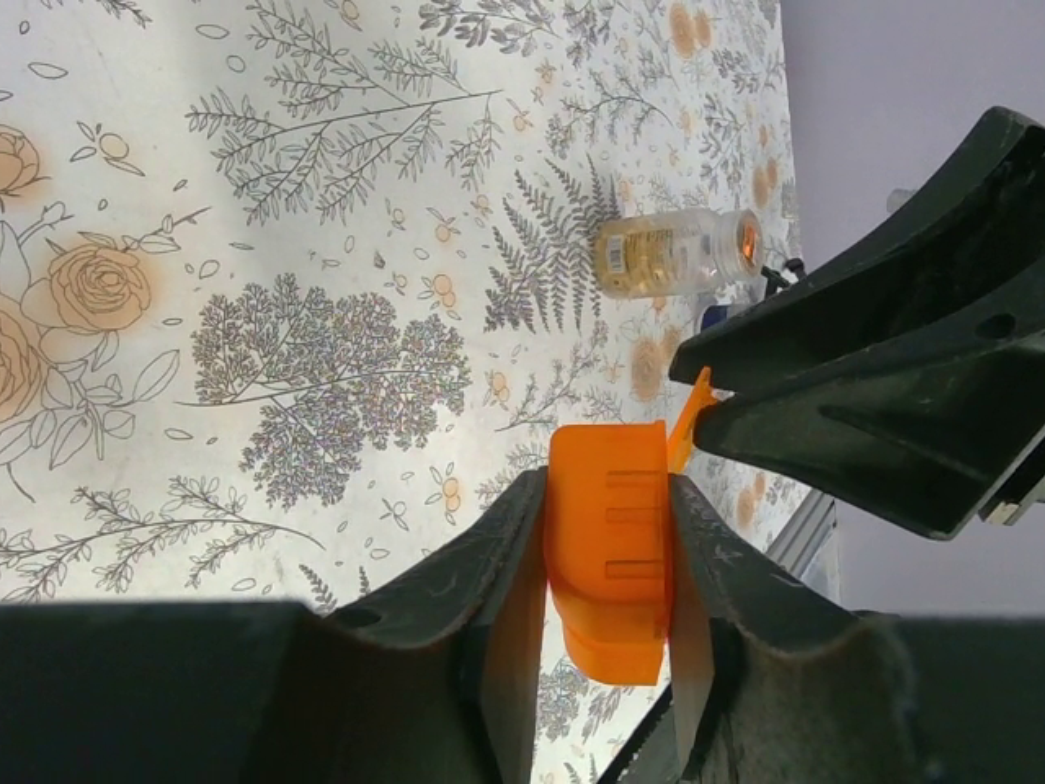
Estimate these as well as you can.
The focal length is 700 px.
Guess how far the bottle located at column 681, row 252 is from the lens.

404 mm

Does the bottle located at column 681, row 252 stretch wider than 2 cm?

yes

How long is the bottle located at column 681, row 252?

97 mm

